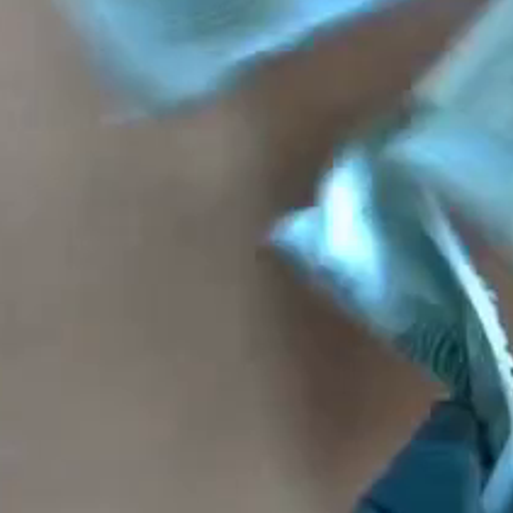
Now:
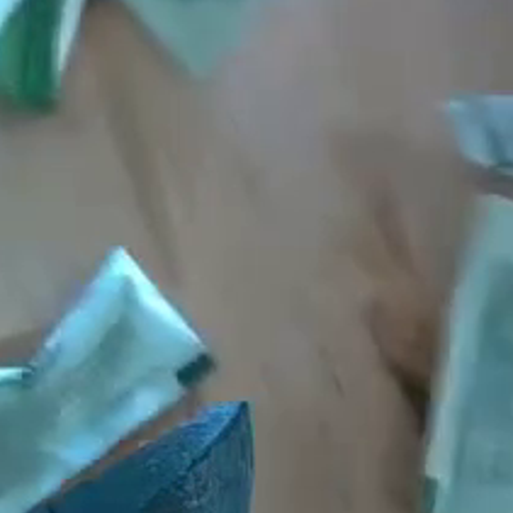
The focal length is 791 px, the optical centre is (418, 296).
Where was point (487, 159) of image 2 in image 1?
out of view
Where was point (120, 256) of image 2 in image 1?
out of view
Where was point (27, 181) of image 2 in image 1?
out of view
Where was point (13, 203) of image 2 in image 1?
out of view
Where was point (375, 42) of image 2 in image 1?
out of view
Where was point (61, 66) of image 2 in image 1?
out of view
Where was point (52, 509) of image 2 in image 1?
on the gripper
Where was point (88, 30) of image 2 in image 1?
out of view
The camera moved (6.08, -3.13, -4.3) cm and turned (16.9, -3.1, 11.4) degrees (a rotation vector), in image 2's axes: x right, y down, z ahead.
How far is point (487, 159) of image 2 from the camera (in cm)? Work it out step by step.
Same point in image 1: out of view, so can't triangulate
Depth ≈ 15.4 cm
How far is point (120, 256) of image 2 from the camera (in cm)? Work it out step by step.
Same point in image 1: out of view, so can't triangulate
Depth ≈ 15.4 cm
